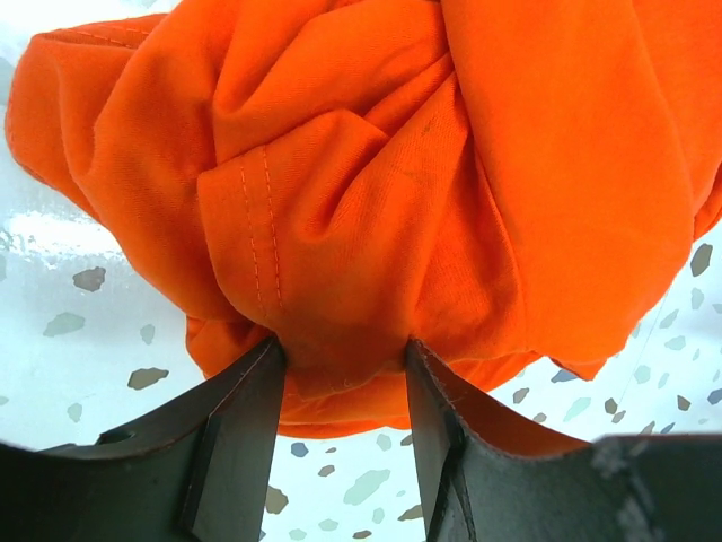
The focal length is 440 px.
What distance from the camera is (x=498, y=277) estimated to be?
13.3 cm

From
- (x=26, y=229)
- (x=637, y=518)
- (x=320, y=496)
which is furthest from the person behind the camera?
(x=320, y=496)

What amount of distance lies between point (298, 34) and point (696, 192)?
13.5cm

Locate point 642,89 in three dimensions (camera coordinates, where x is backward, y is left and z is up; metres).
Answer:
(-0.121, -0.076, 0.051)

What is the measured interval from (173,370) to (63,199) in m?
0.07

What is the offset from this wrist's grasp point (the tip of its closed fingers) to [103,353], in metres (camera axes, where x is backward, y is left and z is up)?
(-0.017, 0.092, -0.006)

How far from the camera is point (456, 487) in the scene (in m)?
0.07

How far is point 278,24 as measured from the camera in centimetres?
11.3

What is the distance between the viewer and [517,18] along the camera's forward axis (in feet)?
0.36

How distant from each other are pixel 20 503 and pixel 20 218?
0.453ft

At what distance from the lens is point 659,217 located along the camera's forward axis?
0.437ft

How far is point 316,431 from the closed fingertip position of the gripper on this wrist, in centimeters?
4.7

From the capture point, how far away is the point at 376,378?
14.3cm

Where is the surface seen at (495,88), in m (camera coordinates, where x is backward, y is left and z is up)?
(-0.116, -0.034, 0.049)

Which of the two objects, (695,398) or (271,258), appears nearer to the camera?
(271,258)

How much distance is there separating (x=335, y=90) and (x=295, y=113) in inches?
0.49

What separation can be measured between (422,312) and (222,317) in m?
0.06

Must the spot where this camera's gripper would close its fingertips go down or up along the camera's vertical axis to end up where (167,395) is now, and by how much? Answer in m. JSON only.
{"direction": "down", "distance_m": 0.025}

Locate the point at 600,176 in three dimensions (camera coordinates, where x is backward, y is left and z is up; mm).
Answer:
(-128, -68, 29)

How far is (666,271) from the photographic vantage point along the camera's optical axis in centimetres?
14.3

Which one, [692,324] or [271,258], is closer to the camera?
[271,258]

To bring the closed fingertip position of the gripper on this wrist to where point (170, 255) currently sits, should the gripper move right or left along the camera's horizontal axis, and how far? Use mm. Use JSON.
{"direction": "left", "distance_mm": 46}

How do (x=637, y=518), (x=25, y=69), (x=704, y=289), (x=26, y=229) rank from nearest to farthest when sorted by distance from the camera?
(x=637, y=518) → (x=25, y=69) → (x=26, y=229) → (x=704, y=289)

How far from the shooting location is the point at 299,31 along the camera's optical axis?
11.4 cm

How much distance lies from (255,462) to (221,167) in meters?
0.07

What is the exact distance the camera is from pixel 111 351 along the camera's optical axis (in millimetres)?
166

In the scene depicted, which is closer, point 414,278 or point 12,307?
point 414,278
